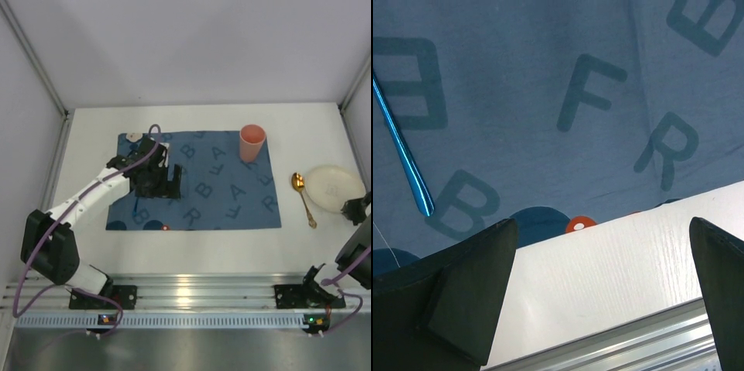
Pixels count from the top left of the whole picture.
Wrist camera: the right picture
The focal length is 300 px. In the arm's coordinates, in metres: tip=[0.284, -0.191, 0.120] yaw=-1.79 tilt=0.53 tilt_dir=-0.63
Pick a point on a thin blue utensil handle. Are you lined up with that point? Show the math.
Thin blue utensil handle: pixel (392, 131)
Spot straight below the gripper: (574, 163)
Gap right in the picture ~ -0.124 m
Gap up in the picture ~ 0.033 m
Picture right, in the arm's axes = (cos(yaw), sin(yaw)) = (cos(-1.79), sin(-1.79)) = (-0.217, -0.976)
Picture up, in the arm's axes = (-sin(yaw), cos(yaw)) = (0.976, -0.217)
Move = gap right * picture right + gap up * picture up = -0.124 * (-0.217, -0.976) + 0.033 * (0.976, -0.217) = (0.059, 0.114) m
Target = tip + move = (0.284, -0.191) + (0.059, 0.114) = (0.343, -0.077) m
Distance to move = sqrt(0.059**2 + 0.114**2) = 0.128 m
Lined up (within 0.02 m)? 0.128 >= 0.02, so no
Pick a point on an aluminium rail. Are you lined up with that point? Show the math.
Aluminium rail: pixel (658, 341)
Spot straight below the gripper: (574, 163)
Gap right in the picture ~ 0.094 m
Gap up in the picture ~ -0.235 m
Picture right, in the arm's axes = (cos(yaw), sin(yaw)) = (cos(-1.79), sin(-1.79)) = (-0.217, -0.976)
Picture up, in the arm's axes = (-sin(yaw), cos(yaw)) = (0.976, -0.217)
Move = gap right * picture right + gap up * picture up = 0.094 * (-0.217, -0.976) + (-0.235) * (0.976, -0.217) = (-0.250, -0.041) m
Target = tip + move = (0.284, -0.191) + (-0.250, -0.041) = (0.034, -0.232) m
Distance to move = sqrt((-0.250)**2 + (-0.041)**2) = 0.253 m
Lined up (within 0.02 m)? 0.253 >= 0.02, so no
